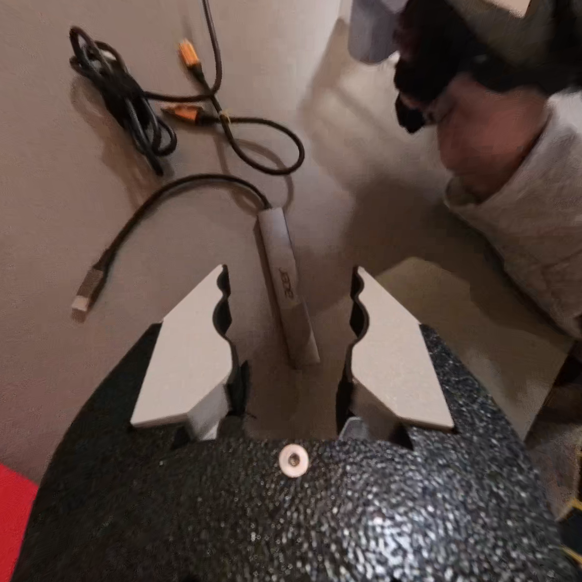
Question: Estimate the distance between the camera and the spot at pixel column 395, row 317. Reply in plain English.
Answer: Roughly 94 mm.

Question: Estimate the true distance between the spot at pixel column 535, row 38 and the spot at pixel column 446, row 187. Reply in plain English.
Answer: About 136 mm apart.

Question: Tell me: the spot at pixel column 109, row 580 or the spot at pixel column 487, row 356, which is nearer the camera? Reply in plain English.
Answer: That's the spot at pixel column 109, row 580.

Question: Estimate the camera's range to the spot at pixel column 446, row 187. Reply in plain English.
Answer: The spot at pixel column 446, row 187 sits about 217 mm away.

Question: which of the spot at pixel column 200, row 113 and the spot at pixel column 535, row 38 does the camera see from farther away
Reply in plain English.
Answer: It would be the spot at pixel column 200, row 113.

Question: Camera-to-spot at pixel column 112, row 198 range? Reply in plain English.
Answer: Roughly 186 mm from the viewpoint.

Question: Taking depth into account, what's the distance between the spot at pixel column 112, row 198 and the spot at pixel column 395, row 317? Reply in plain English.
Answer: They're about 215 mm apart.

